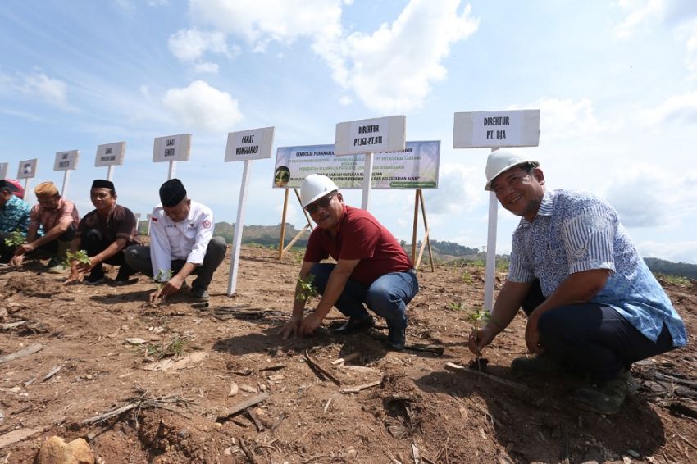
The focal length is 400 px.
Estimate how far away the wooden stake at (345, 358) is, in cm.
294.9
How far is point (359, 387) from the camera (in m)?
2.441
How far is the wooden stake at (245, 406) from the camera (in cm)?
220.3
